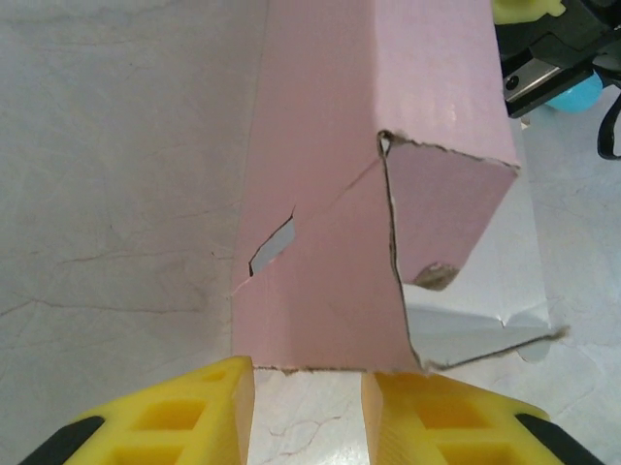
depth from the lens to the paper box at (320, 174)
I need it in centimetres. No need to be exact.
Around 8cm.

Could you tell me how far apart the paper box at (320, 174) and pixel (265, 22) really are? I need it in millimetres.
That's roughly 186mm.

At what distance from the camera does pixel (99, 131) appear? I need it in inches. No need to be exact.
Around 6in.

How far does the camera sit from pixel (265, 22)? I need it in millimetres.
Roughly 226mm from the viewpoint.

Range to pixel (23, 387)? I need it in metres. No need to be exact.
About 0.13m.

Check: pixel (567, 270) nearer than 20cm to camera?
No.

